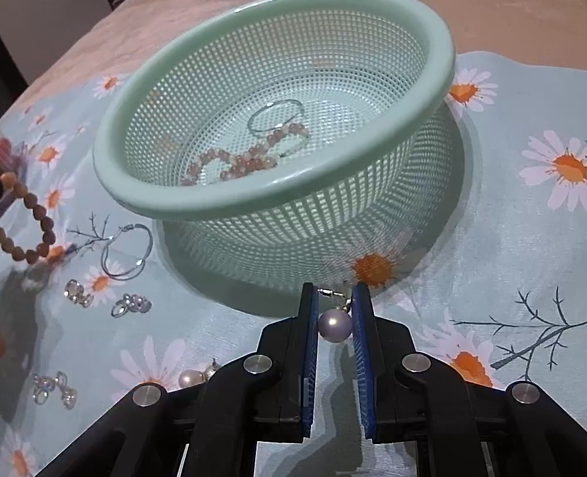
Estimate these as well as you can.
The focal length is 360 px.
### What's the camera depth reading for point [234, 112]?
Around 280 mm

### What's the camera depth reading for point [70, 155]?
Around 332 mm

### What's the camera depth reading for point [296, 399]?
Around 76 mm

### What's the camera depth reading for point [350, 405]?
Around 141 mm

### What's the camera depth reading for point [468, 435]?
Around 56 mm

